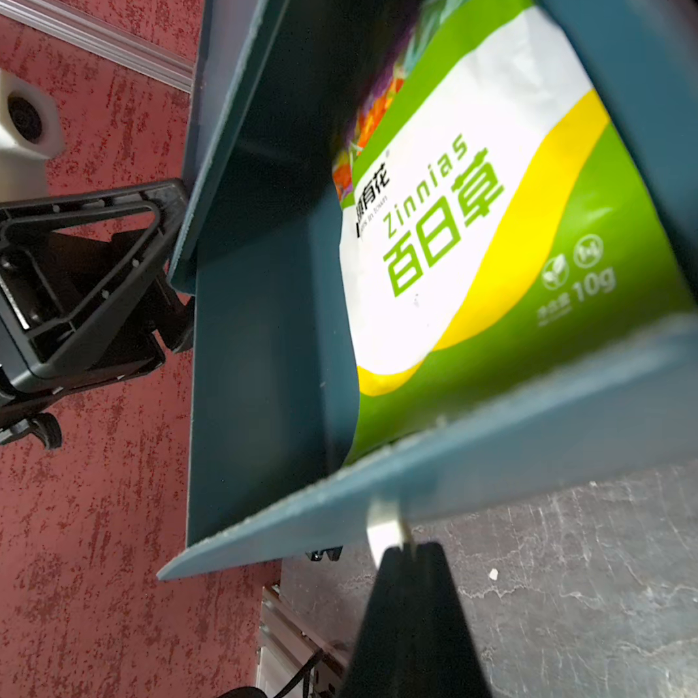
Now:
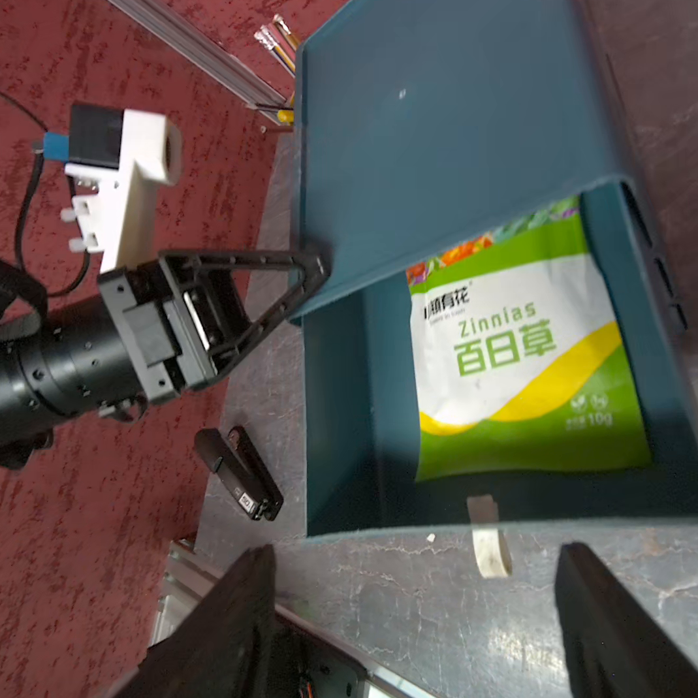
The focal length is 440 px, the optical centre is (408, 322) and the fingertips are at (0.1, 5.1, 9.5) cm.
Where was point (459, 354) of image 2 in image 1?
[390, 266]
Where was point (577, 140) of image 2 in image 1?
out of view
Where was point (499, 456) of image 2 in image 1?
[448, 401]
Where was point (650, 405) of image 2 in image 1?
[682, 213]
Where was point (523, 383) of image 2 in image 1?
[471, 273]
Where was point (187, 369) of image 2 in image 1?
[5, 359]
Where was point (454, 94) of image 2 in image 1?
out of view
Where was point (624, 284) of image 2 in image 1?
[598, 19]
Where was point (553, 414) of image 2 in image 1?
[518, 308]
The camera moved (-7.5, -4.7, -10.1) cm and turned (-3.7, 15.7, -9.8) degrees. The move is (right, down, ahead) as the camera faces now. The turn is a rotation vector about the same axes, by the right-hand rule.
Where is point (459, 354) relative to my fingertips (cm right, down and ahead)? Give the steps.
Same point in image 1: (390, 266)
Lens distortion: small
Corrected for the turn = (390, 266) rotated by (3.7, -15.7, 9.8) degrees = (278, 220)
Disparity in x = 278 - 459 = -181 px
Pixels from centre = 278 - 408 = -130 px
Depth = (focal length * move right - pixels from centre * move ahead) / disparity = (440 * (-7.5) - (-130) * (-10.1)) / (-181) = (-3300 - 1313) / (-181) = -4613 / (-181) = 25.5 cm
Right of the camera: about 3.0 cm
Down from the camera: about 1.7 cm
Offset = (right, down, depth) - fingertips = (3.0, 1.7, 25.5) - (0.1, 5.1, 9.5) = (2.9, -3.4, 16.0) cm
Is that point where the fingertips would close? no
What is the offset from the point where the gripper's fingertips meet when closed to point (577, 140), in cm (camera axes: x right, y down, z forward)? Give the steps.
Same point in image 1: out of view, so can't triangulate
Estimated depth: about 17.3 cm
Right of the camera: about 6.7 cm
Down from the camera: about -6.7 cm
Offset = (right, down, depth) - fingertips = (6.7, -6.7, 17.3) - (0.1, 5.1, 9.5) = (6.6, -11.8, 7.8) cm
Is that point where the fingertips would close? no
